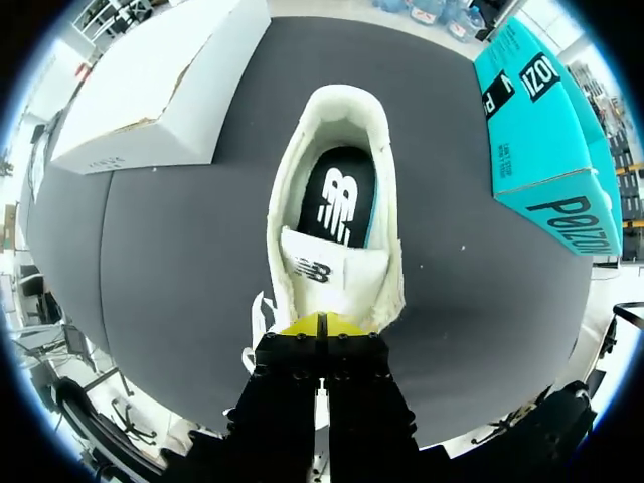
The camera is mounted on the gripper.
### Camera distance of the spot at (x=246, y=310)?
7.9 inches

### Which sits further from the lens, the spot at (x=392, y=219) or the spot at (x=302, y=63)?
the spot at (x=302, y=63)

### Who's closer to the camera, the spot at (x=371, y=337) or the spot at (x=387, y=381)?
the spot at (x=387, y=381)

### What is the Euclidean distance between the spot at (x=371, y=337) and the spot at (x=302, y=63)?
12.0 inches

